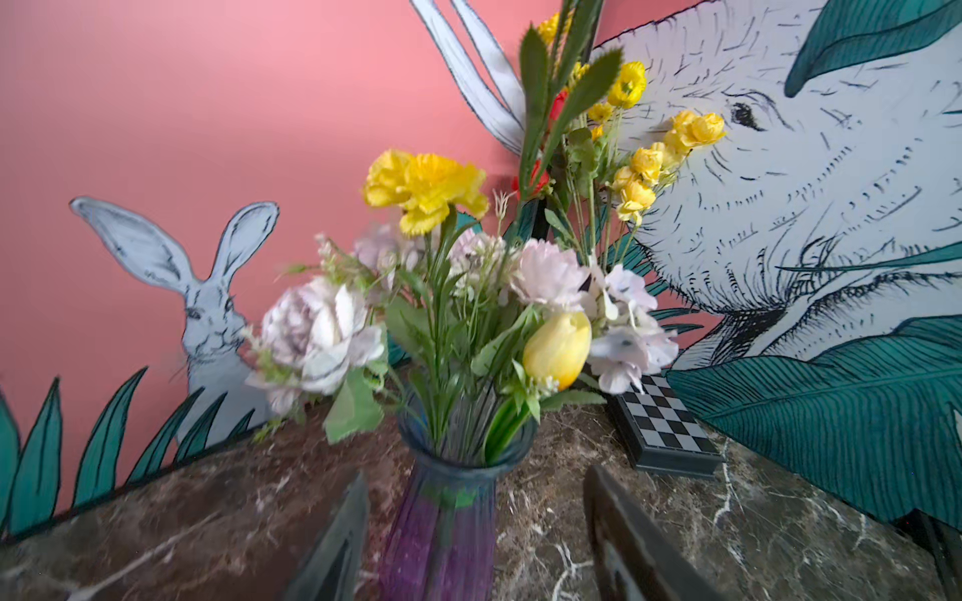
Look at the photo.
If the end effector should aim straight at the purple vase at pixel (442, 524), what in-plane move is needed? Answer: Left 0.9 inches, down 6.6 inches
Along the hand's own axes, what displacement gets it to the yellow carnation at pixel (424, 189)? Answer: Left 1.0 inches, up 2.1 inches, forward 4.5 inches
Looking at the image, is the yellow tulip at pixel (557, 354) situated on the gripper's left or right? Answer: Right
How far is the yellow tulip at pixel (557, 354) in front of your fingers, counting only the gripper's forward direction? Answer: Around 3.3 inches
How far ahead of the fingertips, along the gripper's axis, is the purple vase at pixel (442, 524)? Answer: Around 3.4 inches
